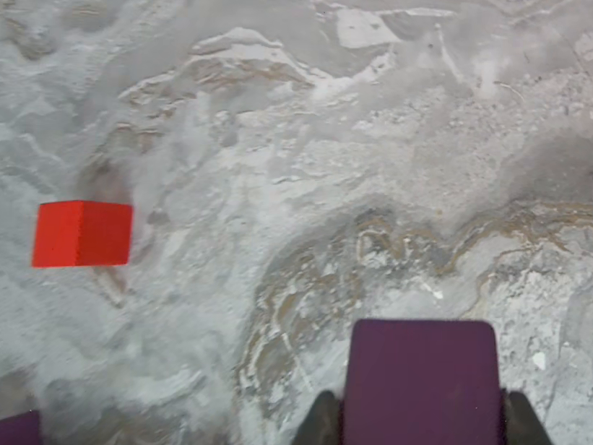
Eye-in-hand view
dist the surface at 254,178 to the surface at 389,430? Tell me briefly.
Answer: It comes to 18 cm.
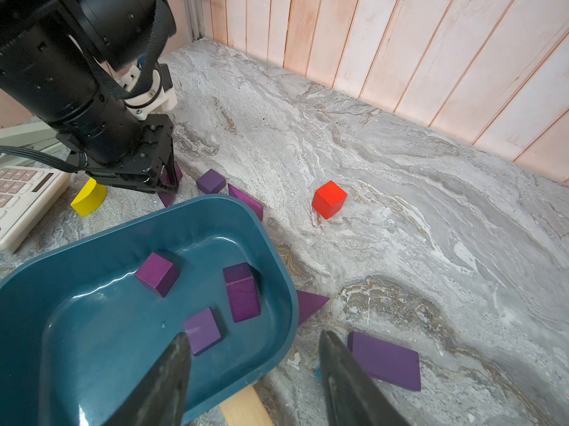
dist the surface at 494,191 to the surface at 368,267? Tell me briefly.
Answer: It comes to 25 cm.
